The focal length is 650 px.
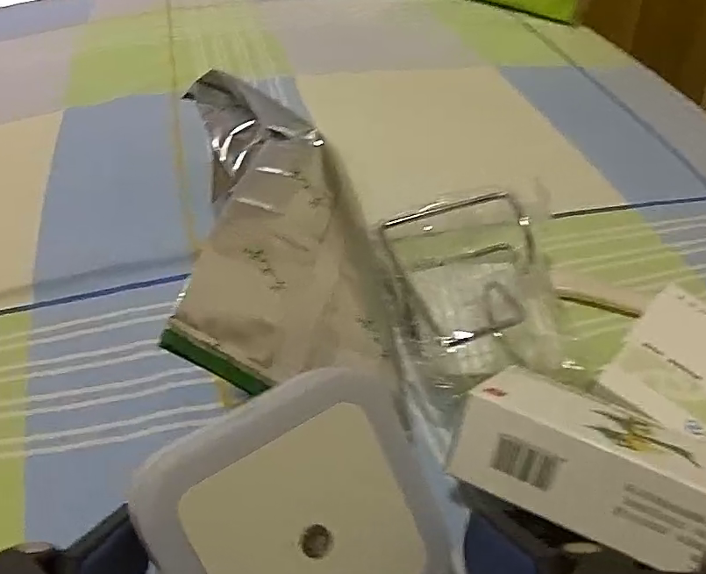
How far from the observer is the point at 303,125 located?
0.717 ft

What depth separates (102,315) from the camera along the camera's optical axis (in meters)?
0.24

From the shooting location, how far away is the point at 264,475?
131 mm

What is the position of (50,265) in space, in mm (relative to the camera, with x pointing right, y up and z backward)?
(-129, 11, -259)

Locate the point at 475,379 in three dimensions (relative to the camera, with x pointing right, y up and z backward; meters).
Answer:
(0.042, -0.031, -0.217)

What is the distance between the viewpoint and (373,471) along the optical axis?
0.480 feet

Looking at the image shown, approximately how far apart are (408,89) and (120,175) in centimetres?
18.9

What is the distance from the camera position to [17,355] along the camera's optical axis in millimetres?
221

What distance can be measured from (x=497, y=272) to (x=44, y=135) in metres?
0.27

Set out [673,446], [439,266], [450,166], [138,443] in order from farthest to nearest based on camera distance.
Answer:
[450,166]
[439,266]
[138,443]
[673,446]

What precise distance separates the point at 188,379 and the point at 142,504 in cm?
10.4

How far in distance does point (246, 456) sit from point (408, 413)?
0.266 feet

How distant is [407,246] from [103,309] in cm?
12.0

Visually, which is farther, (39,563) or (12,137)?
(12,137)

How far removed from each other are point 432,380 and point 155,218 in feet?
0.48

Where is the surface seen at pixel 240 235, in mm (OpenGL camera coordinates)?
(-32, 15, -184)

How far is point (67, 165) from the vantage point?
0.32 meters

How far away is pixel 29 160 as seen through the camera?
1.054 ft

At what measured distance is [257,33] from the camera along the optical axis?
46.4 cm

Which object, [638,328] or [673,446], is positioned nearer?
[673,446]

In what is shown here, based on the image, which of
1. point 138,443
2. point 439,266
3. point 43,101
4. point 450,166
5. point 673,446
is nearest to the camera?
point 673,446

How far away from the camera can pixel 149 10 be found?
505mm
